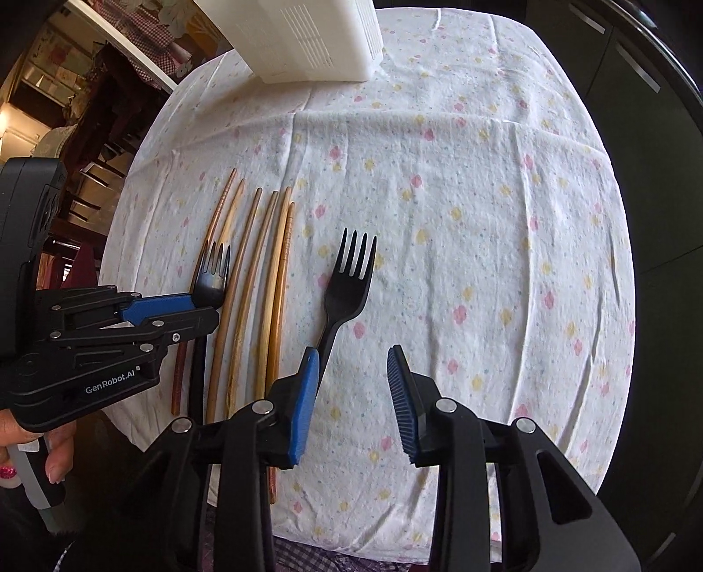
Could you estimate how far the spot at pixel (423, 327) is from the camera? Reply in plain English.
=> Around 15.3 cm.
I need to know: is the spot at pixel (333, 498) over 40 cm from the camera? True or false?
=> false
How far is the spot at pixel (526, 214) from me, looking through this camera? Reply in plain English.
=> The spot at pixel (526, 214) sits about 14.4 cm away.
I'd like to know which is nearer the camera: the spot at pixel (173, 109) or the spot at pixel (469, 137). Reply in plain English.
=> Closer: the spot at pixel (469, 137)
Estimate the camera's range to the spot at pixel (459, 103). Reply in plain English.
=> Maybe 16.9 cm.
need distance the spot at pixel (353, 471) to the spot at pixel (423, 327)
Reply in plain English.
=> About 10.4 cm.
